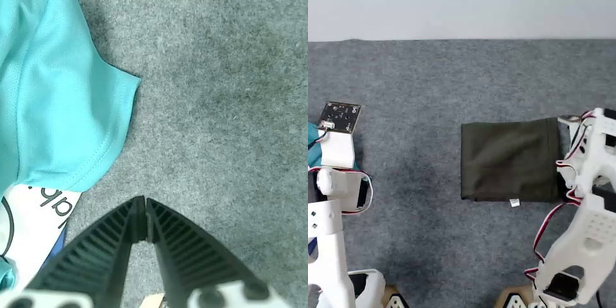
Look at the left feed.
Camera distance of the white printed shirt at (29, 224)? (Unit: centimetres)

21.4 centimetres

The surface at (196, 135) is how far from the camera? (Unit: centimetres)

23.4 centimetres

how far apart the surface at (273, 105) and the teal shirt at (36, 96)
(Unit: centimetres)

17.4 centimetres

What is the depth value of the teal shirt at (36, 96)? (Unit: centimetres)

18.7 centimetres

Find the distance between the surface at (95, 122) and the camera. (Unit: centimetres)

19.7 centimetres

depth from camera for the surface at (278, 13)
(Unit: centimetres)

21.9 centimetres

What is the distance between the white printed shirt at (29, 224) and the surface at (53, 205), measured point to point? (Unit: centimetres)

2.1 centimetres

